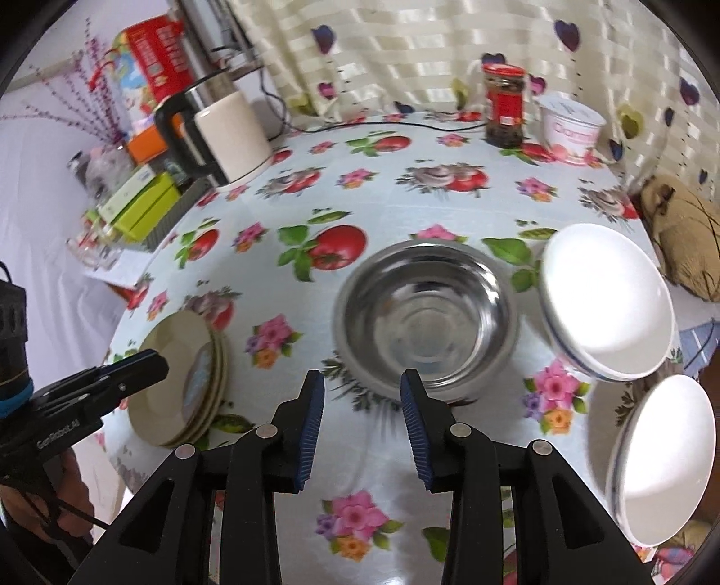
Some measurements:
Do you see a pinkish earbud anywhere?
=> No.
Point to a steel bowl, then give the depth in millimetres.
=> (427, 311), 222 millimeters
